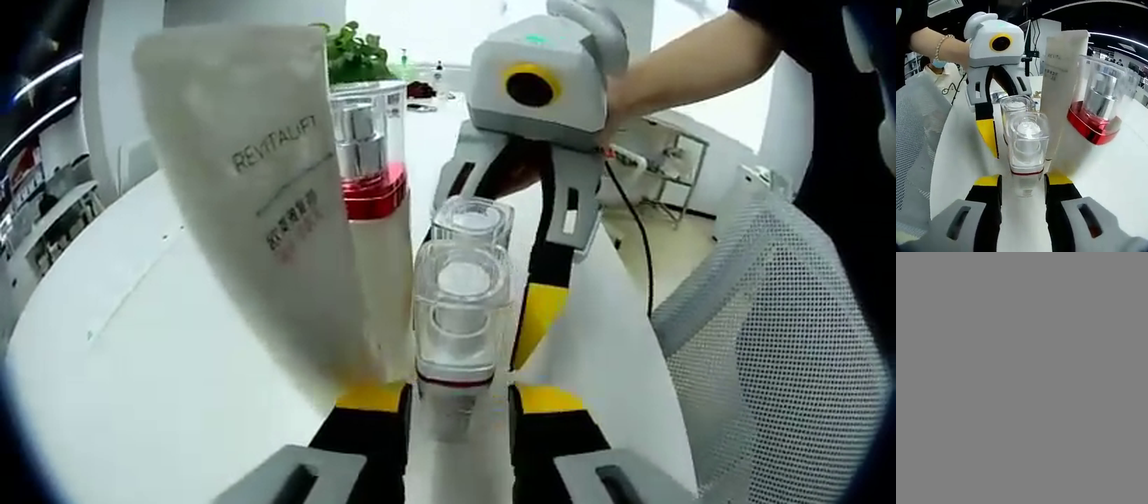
1. Camera distance of the point at (965, 154)?
197 millimetres.
2. From the camera, how far is the red-based bottle at (1099, 105)?
54 millimetres.
3. What is the distance between the camera and the tube at (1061, 84)?
89 millimetres.
4. Is the point at (1071, 62) less than 200 millimetres from the camera?
Yep.
5. What's the camera depth reading for the point at (933, 147)?
214 millimetres.
